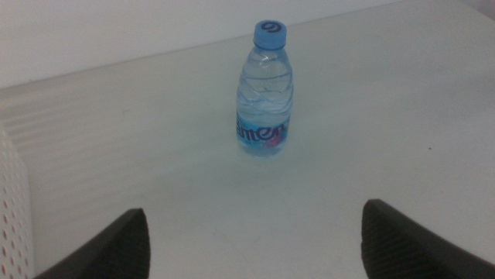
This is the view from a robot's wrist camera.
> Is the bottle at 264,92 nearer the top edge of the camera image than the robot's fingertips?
yes
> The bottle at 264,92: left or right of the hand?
right
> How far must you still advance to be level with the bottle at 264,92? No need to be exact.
~26 cm
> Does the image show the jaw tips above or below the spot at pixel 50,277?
above
